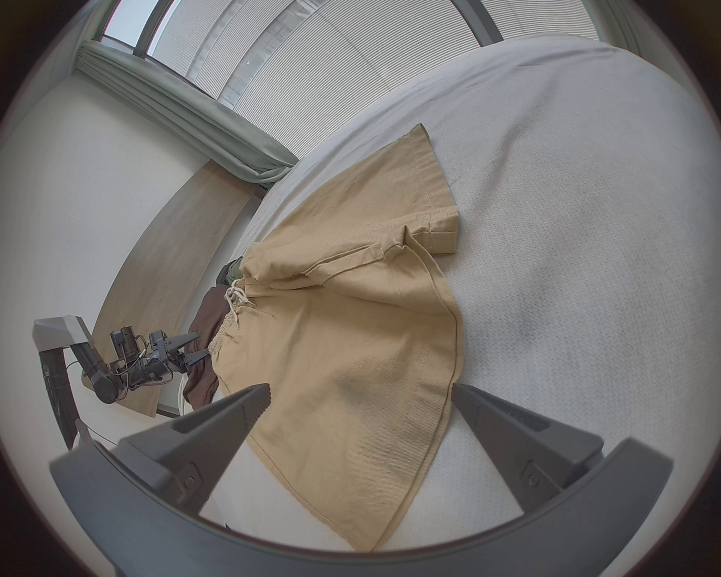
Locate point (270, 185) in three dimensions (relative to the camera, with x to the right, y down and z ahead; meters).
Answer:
(-0.609, -0.707, 1.164)

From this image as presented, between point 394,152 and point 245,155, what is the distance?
121.6 centimetres

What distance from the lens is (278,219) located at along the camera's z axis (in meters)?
0.520

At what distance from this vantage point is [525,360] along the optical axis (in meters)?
0.073

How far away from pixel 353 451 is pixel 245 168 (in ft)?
4.656

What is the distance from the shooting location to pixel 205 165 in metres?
0.901

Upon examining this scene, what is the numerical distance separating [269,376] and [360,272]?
0.175 m

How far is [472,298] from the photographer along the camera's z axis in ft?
0.347

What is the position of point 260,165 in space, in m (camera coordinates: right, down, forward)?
(-0.636, -0.782, 1.027)

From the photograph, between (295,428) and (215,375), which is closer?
(295,428)

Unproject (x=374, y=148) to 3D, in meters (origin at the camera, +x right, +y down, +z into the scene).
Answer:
(0.026, -0.264, 0.318)

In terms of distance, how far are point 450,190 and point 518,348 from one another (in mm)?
137

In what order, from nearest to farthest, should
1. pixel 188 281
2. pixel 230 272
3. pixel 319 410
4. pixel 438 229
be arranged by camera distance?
pixel 438 229
pixel 319 410
pixel 230 272
pixel 188 281

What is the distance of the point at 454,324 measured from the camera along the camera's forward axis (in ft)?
0.322

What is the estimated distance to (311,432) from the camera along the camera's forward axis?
0.136m

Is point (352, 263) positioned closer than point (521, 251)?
No

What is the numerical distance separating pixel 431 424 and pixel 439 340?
0.047m

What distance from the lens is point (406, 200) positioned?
18.3cm

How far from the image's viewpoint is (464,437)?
7.5cm

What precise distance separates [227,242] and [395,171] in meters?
1.149

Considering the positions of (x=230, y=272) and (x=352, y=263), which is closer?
(x=352, y=263)

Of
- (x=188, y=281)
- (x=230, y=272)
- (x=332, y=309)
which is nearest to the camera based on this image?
(x=332, y=309)

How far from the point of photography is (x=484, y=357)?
8.8 centimetres
